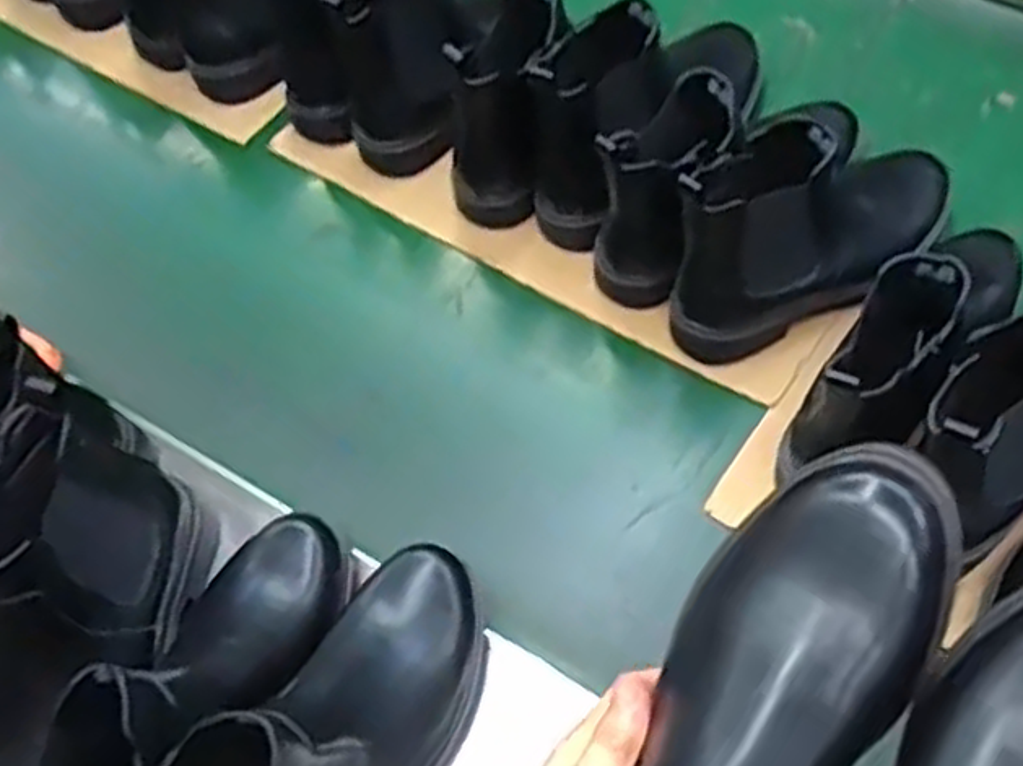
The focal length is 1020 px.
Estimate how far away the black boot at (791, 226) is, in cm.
76.1
